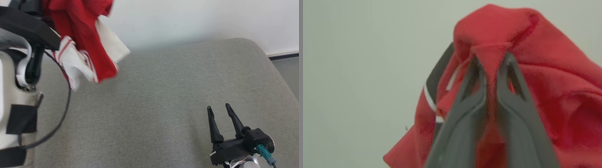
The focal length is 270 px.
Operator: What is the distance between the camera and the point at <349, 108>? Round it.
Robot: 0.46 metres.
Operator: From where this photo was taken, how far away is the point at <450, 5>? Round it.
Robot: 0.46 metres.
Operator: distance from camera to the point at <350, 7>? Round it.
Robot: 0.43 metres.
